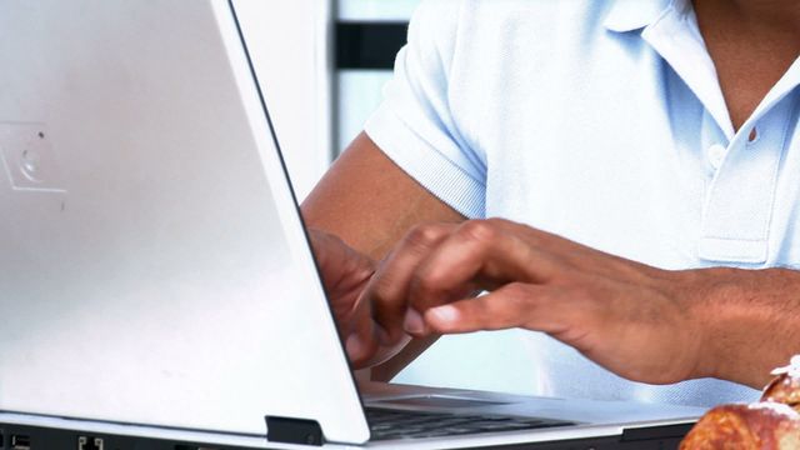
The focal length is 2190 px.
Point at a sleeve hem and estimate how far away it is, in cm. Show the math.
Position in the image: (426, 164)
Edges: (370, 118), (485, 213)
Apparent size = sqrt((485 - 370)^2 + (213 - 118)^2) = 149 px
Real size: about 12.0 cm
Depth = focal length * real size / apparent size = 2190 * 12.0 / 149 = 176.4 cm
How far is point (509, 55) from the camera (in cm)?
172.8
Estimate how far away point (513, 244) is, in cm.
129.8
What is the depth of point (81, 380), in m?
1.20
